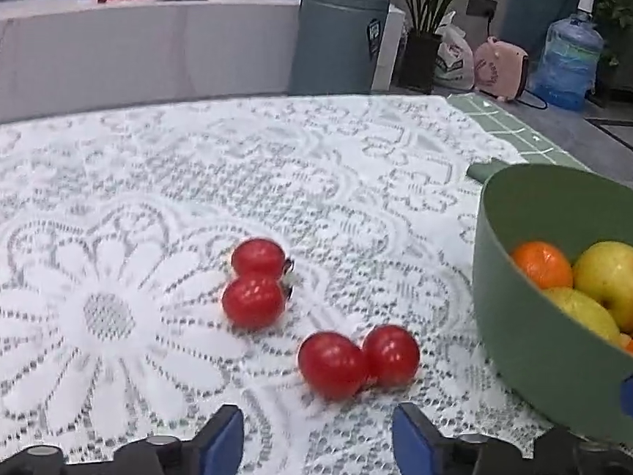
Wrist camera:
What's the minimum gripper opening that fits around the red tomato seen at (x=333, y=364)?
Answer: The red tomato seen at (x=333, y=364) is roughly 0.035 meters across.
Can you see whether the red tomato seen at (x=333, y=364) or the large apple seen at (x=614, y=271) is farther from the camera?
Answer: When the red tomato seen at (x=333, y=364) and the large apple seen at (x=614, y=271) are compared by camera distance, the farther is the large apple.
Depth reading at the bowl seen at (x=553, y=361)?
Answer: Looking through the camera, the bowl seen at (x=553, y=361) is about 0.234 meters away.
